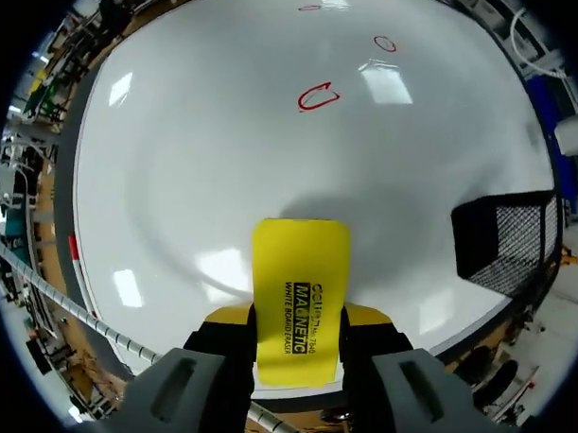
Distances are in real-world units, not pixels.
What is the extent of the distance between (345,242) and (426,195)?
0.10 metres

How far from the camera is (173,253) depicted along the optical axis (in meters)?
0.15

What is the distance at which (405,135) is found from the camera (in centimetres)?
13.7

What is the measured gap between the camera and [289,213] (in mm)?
144

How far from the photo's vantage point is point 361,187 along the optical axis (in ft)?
0.46

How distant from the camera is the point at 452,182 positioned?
0.13 meters

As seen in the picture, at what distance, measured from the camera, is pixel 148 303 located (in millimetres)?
153

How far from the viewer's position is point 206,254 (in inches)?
5.82

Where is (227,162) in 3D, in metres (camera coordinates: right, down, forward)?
(-0.048, -0.042, 0.146)

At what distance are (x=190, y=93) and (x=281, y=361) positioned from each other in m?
0.22

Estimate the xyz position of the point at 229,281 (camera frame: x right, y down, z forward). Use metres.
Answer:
(-0.047, 0.051, 0.147)

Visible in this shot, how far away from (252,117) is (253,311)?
138 millimetres

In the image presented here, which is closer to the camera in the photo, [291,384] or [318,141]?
[291,384]

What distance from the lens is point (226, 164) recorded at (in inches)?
5.75

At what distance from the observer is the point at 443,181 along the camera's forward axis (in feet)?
0.44

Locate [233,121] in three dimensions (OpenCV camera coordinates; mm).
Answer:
(-46, -77, 146)

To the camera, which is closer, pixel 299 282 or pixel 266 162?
pixel 299 282

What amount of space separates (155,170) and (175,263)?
3.37 inches

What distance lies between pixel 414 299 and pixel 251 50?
0.917 feet

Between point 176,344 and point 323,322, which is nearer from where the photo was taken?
point 323,322

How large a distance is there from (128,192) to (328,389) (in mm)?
283
